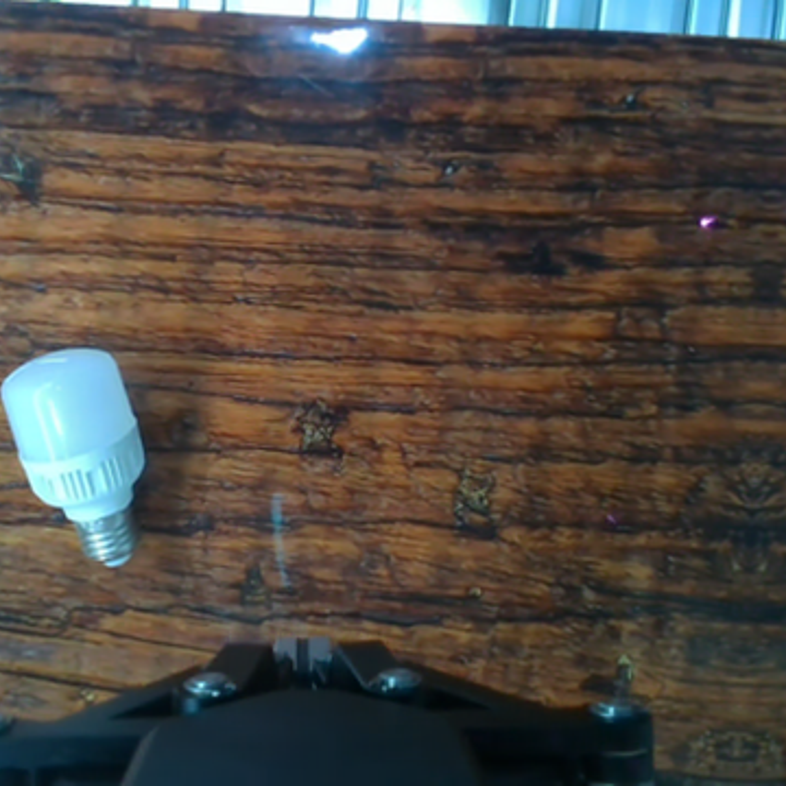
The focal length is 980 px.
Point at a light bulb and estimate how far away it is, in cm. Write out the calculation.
Position in the image: (70, 415)
Edge pixels: (49, 353), (120, 565)
Apparent span = sqrt((120 - 49)^2 + (565 - 353)^2) = 224 px
Physical span ≈ 9.7 cm
Distance = focal length * physical span / apparent span = 980 * 9.7 / 224 = 42.4 cm
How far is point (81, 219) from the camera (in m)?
0.444
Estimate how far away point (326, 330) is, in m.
0.444
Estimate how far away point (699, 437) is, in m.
0.443
